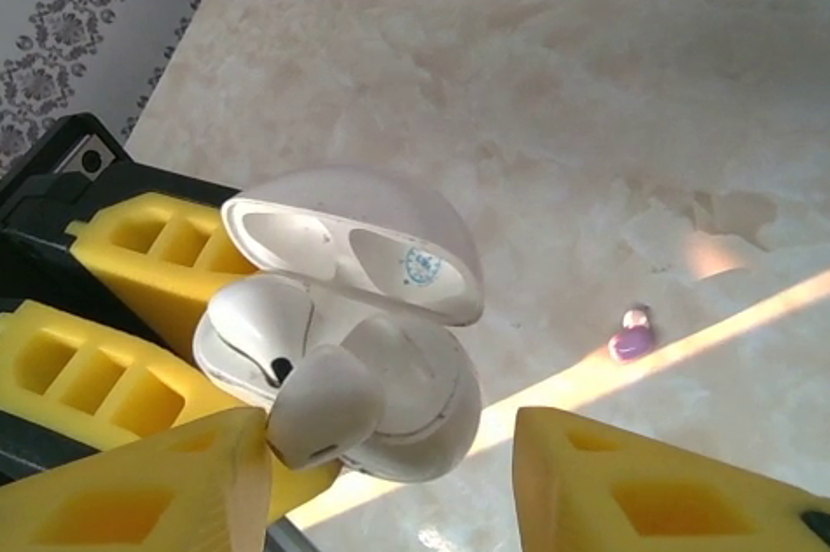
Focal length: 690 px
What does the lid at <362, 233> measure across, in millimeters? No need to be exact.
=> 22 millimetres
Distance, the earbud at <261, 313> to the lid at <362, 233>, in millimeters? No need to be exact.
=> 21 millimetres
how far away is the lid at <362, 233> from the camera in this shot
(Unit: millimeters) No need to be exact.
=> 103 millimetres
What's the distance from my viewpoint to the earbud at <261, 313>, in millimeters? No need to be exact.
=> 107 millimetres
